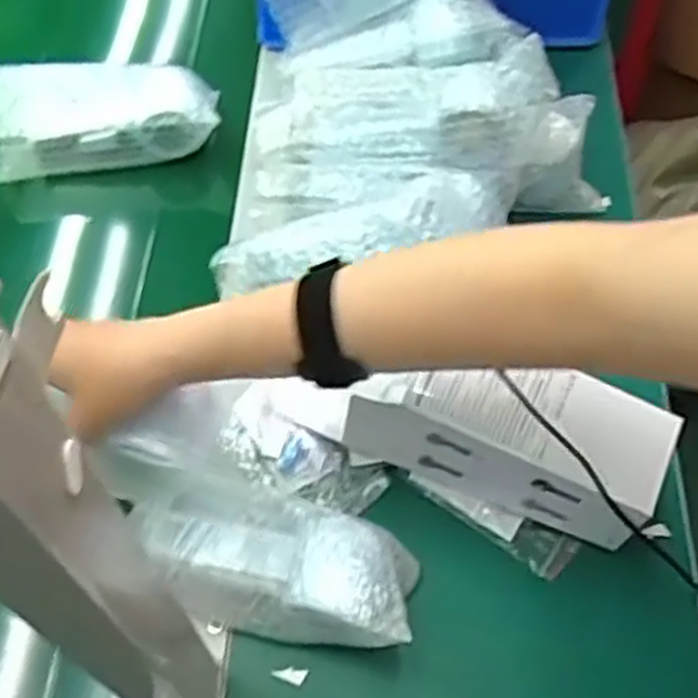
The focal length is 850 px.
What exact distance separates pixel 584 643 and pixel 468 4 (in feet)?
1.596

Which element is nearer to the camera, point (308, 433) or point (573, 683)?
point (573, 683)

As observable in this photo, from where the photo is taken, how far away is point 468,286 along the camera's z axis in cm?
37.2

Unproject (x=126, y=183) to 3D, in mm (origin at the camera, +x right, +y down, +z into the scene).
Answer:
(-210, -156, 793)

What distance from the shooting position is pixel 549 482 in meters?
0.524

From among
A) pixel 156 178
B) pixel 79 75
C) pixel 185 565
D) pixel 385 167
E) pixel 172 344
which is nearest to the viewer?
pixel 172 344

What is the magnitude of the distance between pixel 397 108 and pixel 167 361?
320 mm

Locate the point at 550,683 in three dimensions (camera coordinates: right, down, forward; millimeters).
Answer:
(125, 209, 531)

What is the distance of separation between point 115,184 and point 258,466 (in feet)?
1.126

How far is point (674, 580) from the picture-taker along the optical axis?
1.819ft

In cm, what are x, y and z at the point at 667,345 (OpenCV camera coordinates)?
(12.4, -0.1, 33.7)

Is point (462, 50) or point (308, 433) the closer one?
point (308, 433)

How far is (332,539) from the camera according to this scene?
0.504 meters

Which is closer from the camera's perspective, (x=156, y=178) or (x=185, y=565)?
(x=185, y=565)

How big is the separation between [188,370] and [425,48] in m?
0.404

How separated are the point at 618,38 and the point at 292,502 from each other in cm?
115.8

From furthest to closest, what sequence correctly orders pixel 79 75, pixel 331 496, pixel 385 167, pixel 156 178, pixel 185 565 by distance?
pixel 156 178, pixel 79 75, pixel 385 167, pixel 331 496, pixel 185 565

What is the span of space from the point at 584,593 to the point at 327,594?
0.597 feet

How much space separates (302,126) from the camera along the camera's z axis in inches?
26.57

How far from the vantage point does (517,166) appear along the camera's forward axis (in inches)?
25.96

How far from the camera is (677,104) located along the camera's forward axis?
149.3 centimetres

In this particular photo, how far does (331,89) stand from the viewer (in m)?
0.654

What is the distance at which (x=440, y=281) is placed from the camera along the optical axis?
1.234 feet
